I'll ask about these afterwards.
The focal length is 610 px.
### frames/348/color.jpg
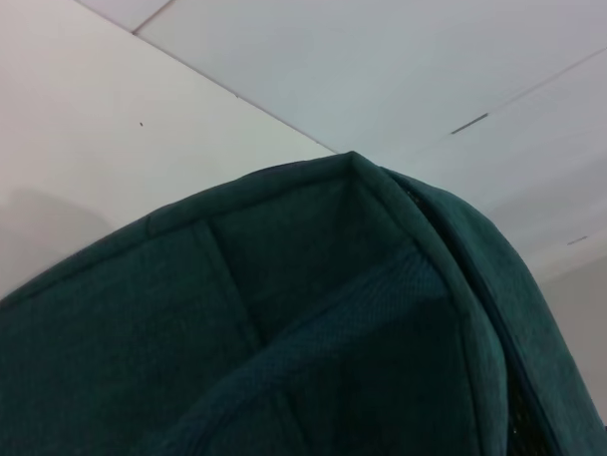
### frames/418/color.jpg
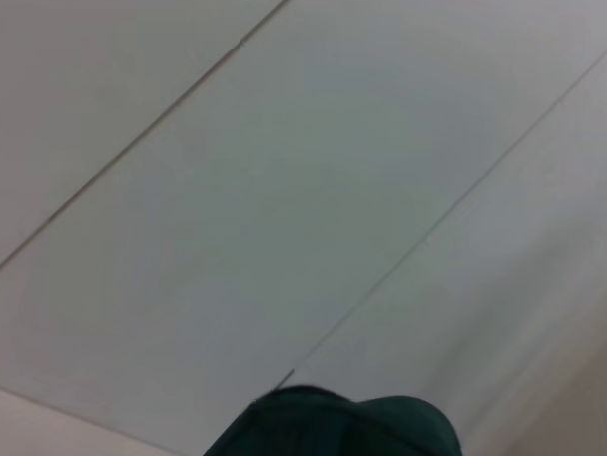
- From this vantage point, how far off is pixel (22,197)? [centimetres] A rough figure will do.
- 38 cm
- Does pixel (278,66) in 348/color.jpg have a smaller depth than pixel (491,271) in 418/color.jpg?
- yes
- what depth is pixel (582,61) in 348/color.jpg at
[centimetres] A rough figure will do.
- 60 cm
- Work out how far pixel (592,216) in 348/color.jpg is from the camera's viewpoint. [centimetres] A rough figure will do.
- 113 cm
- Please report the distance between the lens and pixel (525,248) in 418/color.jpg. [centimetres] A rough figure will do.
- 89 cm
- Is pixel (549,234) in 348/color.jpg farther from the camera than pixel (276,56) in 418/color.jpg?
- yes
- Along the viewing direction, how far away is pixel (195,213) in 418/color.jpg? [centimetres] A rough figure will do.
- 47 cm
